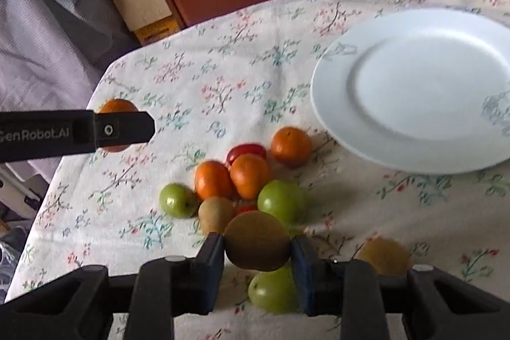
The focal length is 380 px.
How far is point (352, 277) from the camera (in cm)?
8.8
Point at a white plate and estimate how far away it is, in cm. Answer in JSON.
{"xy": [416, 90], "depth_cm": 28.6}
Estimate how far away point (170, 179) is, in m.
0.32
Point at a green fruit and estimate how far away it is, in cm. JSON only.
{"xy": [284, 200], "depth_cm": 23.7}
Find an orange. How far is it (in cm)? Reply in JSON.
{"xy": [250, 172], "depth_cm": 26.0}
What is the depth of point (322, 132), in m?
0.30
